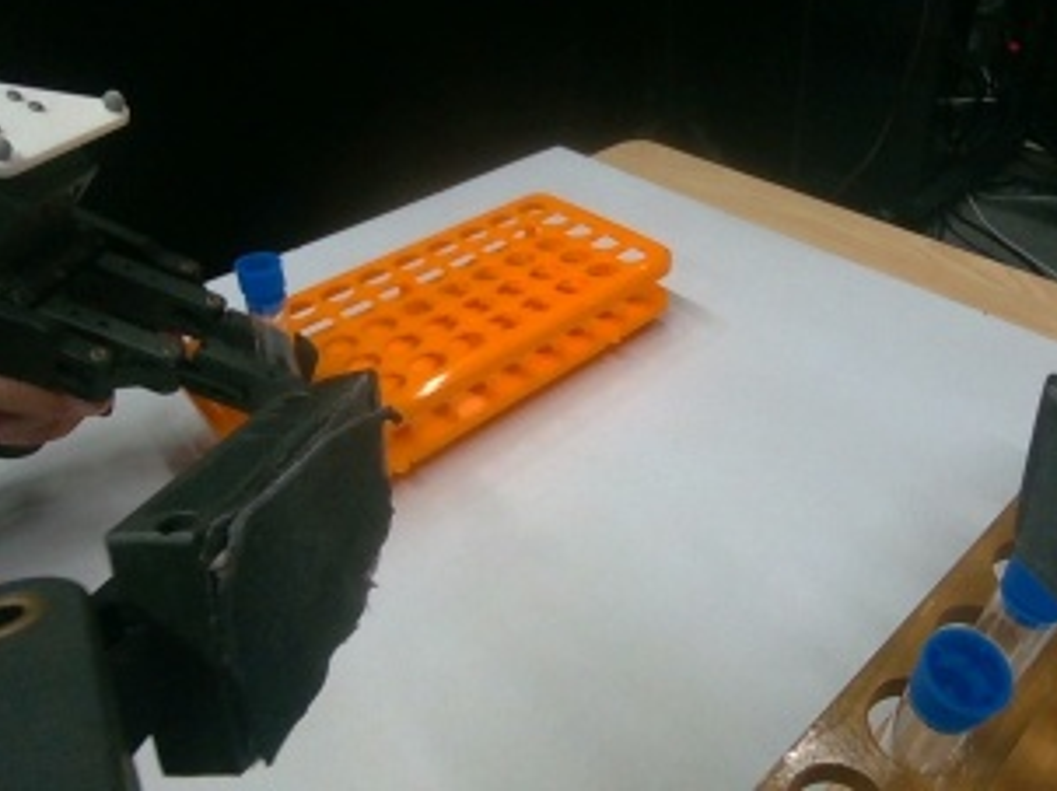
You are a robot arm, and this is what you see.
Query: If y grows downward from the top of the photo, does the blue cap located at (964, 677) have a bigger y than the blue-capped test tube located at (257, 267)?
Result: yes
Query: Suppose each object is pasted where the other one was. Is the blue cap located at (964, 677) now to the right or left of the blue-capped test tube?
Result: left
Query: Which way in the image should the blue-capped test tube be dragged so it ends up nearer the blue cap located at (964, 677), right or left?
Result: right
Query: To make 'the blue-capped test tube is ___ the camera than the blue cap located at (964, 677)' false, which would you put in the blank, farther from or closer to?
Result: closer to
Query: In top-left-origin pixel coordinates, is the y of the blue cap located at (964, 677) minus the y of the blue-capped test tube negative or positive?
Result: positive
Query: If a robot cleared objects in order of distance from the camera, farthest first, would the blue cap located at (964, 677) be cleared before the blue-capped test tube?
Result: no
